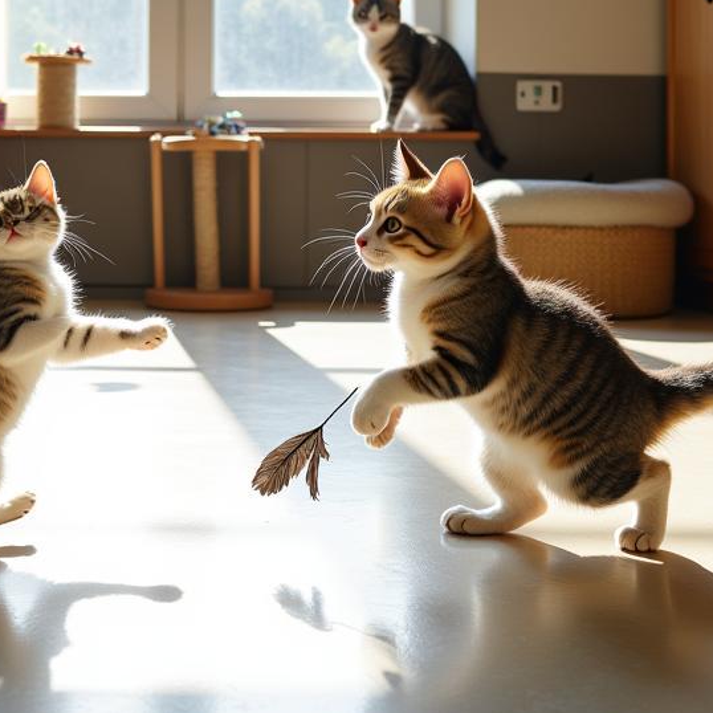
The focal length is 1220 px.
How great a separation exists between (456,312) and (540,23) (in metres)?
3.57

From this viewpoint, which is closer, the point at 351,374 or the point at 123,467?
the point at 123,467

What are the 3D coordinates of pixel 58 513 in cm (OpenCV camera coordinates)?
(-40, 21, 163)

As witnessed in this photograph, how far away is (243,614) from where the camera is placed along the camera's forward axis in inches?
49.1

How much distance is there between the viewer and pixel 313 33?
5020 millimetres

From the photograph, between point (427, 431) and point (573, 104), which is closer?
point (427, 431)

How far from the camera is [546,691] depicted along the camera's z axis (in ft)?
3.55

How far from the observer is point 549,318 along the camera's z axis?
4.90ft

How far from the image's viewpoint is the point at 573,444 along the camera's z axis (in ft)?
4.78

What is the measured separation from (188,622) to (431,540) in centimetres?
41

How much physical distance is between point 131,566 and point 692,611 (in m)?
0.61

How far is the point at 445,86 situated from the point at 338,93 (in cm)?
60

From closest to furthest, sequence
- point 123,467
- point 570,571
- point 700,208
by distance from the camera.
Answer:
point 570,571 < point 123,467 < point 700,208

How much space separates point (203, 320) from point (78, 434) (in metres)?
1.89

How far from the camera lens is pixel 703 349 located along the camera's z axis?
11.3ft

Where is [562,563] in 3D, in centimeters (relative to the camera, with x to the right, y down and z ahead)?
(24, 24, 146)

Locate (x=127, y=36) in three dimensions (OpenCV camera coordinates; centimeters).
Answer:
(-95, -133, 495)

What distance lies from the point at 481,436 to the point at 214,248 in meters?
3.00

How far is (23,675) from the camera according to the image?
3.52 ft

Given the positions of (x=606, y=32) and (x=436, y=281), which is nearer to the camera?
(x=436, y=281)

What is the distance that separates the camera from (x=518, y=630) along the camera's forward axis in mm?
1231

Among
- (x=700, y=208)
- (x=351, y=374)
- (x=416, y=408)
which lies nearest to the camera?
(x=416, y=408)

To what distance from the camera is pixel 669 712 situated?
3.44 ft
